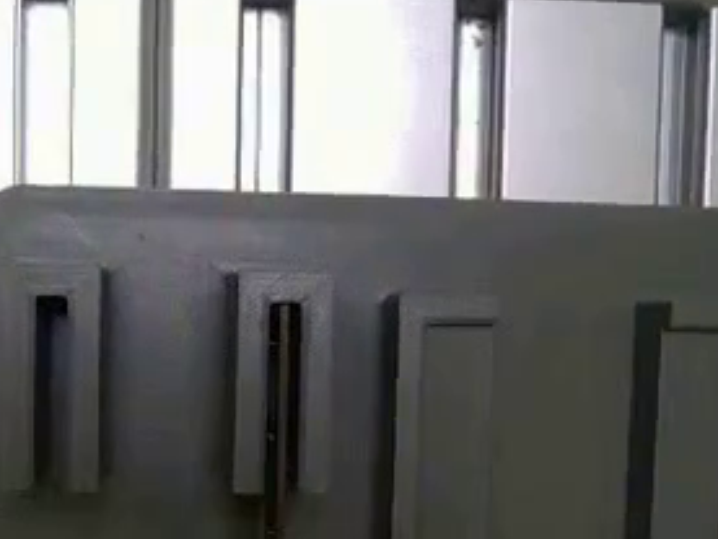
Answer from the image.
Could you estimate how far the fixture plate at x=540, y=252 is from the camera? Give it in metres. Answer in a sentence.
The depth is 0.187m.
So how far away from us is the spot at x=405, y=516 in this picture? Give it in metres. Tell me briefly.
Around 0.174m.
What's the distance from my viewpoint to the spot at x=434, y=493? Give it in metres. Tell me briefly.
0.176m.
